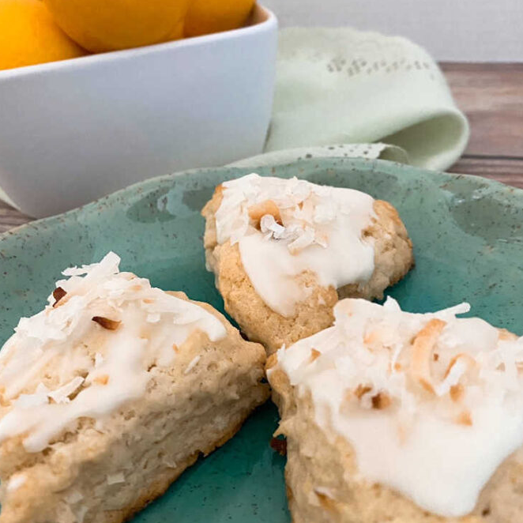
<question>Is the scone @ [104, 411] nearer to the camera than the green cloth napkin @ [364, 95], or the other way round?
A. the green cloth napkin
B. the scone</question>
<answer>B.</answer>
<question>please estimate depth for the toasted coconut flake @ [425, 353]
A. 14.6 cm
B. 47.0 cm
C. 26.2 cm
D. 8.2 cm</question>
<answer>C.</answer>
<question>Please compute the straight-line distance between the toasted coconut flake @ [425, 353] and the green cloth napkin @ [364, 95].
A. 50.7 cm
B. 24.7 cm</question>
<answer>B.</answer>
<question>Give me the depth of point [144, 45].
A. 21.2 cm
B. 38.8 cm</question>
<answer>B.</answer>
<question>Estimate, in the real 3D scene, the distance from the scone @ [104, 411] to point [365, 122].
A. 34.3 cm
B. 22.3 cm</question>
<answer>B.</answer>
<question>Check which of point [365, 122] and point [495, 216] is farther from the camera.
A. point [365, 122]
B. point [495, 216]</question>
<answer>A.</answer>
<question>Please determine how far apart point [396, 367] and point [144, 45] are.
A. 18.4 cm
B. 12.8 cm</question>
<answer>A.</answer>
